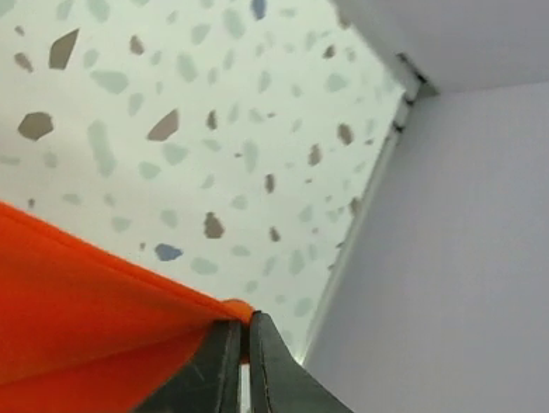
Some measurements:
**Say how far the spot at (364, 191) is from the spot at (118, 194). Give it in centimetres.**
about 23.3 cm

**Which object, the spot at (2, 125) or the spot at (216, 94), has more distance to the camera?**
the spot at (216, 94)

**Nearer to camera: the spot at (364, 191), or the spot at (291, 3)?**
the spot at (291, 3)

**From where the camera sits, does the spot at (3, 55) lie nearer than the spot at (125, 153)? (Y/N)**
Y

**The spot at (125, 153) is how far from the spot at (291, 3)? Give it in centimetres.**
about 17.5 cm

**From where this photo was taken, how far away is the spot at (118, 194)? Give it in centimetres.**
about 33.2 cm

**dist the spot at (2, 125) to the spot at (3, 55)? Give it in centimetres.**
about 3.6 cm

